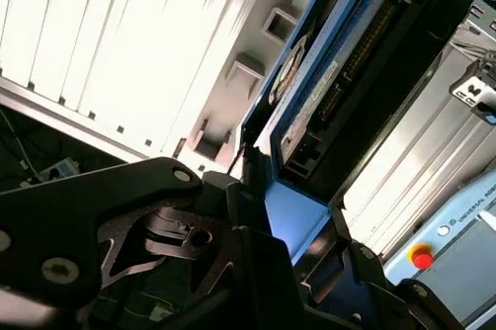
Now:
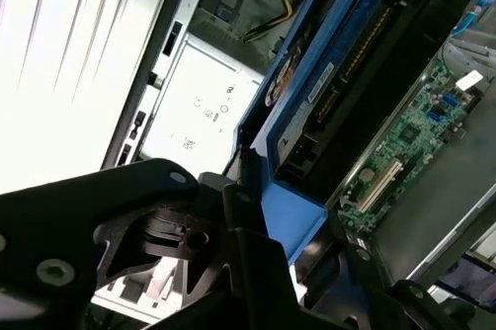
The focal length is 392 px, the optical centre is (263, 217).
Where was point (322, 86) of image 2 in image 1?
moved
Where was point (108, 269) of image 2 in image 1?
on the gripper
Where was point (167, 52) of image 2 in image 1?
out of view
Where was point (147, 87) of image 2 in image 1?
out of view
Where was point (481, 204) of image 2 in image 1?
out of view
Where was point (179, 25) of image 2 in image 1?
out of view
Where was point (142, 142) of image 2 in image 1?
out of view
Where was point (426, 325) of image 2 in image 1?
on the gripper
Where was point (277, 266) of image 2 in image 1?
on the gripper
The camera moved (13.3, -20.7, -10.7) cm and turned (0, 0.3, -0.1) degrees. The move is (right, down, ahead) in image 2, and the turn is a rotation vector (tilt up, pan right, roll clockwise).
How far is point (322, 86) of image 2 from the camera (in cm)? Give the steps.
In image 1: it moved, so can't triangulate
Estimated depth ≈ 12.7 cm
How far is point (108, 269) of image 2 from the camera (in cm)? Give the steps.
In image 1: it moves with the camera, so can't triangulate
Estimated depth ≈ 9.5 cm
